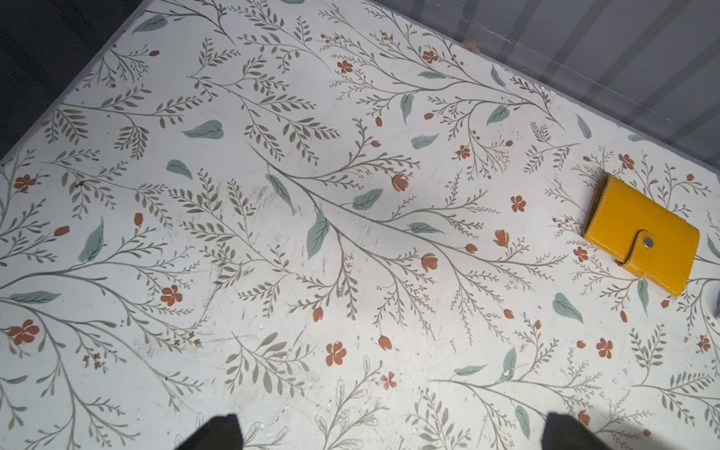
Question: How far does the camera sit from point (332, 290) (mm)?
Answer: I'd estimate 261 mm.

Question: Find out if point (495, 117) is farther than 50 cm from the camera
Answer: No

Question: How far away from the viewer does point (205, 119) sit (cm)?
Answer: Around 30.2 cm.

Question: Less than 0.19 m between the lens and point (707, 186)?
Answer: No

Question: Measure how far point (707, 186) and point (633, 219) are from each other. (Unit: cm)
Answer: About 13.8 cm apart.

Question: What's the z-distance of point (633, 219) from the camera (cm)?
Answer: About 28.8 cm from the camera.

